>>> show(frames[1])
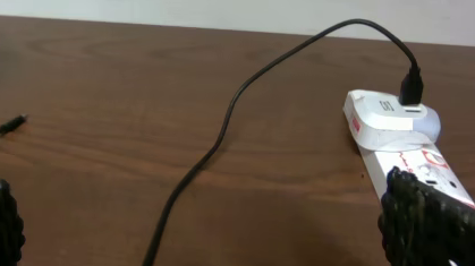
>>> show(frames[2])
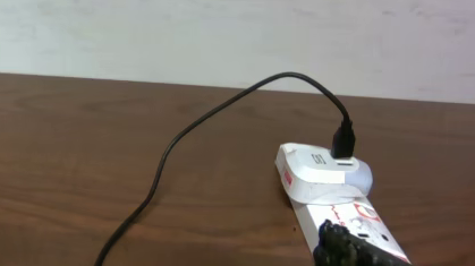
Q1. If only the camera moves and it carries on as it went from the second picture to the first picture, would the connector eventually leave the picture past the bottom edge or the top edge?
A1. the top edge

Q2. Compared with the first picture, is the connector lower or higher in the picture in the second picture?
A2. lower

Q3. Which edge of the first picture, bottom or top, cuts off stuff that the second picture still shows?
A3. top

